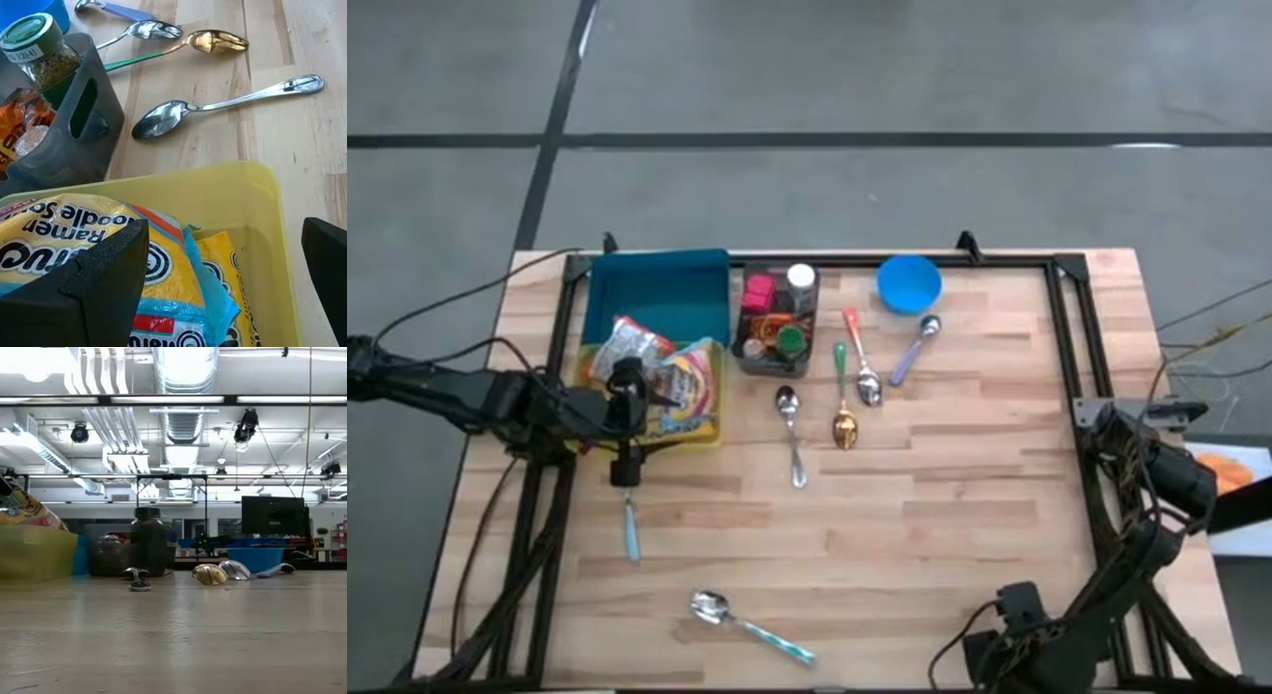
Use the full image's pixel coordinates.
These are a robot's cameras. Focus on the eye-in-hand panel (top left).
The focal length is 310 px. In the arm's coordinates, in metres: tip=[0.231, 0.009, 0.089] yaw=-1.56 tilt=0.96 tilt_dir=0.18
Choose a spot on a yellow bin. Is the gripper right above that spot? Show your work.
Yellow bin: pixel (267, 193)
Where the gripper would land: (255, 298)
Gap right in the image ≈ 0.016 m
Gap up in the image ≈ 0.048 m
Image right, in the arm's axes = (cos(yaw), sin(yaw)) = (cos(-1.56), sin(-1.56)) = (0.011, -1.000)
Image up, in the arm's axes = (-sin(yaw), cos(yaw)) = (1.000, 0.011)
Move = gap right × image right + gap up × image up = 0.016 × (0.011, -1.000) + 0.048 × (1.000, 0.011) = (0.048, -0.015) m
Target = tip + move = (0.231, 0.009) + (0.048, -0.015) = (0.279, -0.006) m
Length of the move = √(0.048² + (-0.015)²) = 0.050 m
Lined up (within 0.02 m)? 0.050 ≥ 0.02, so no
